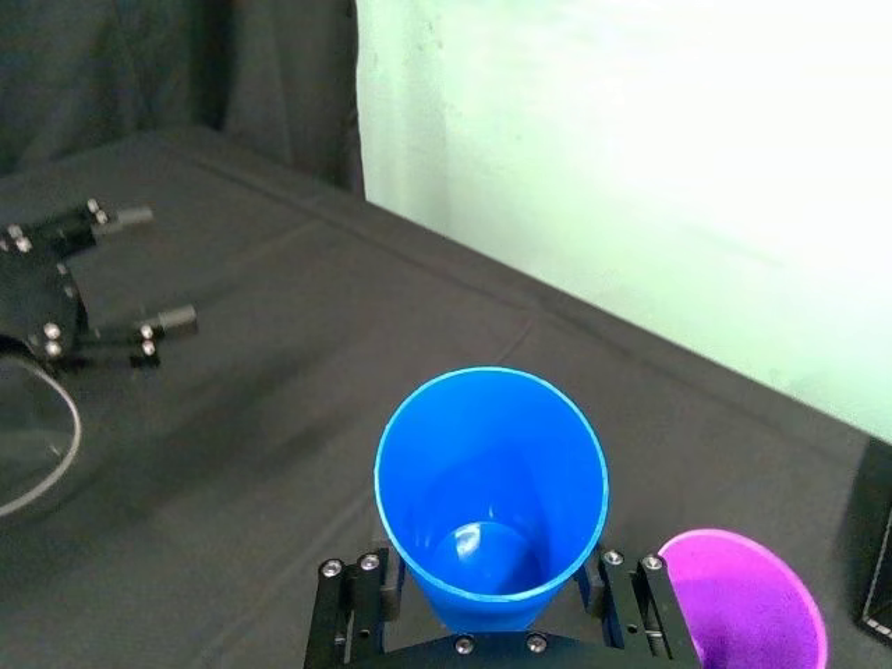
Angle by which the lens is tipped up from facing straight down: 47 deg
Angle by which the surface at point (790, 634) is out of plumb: 10 deg
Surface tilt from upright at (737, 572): 8 deg
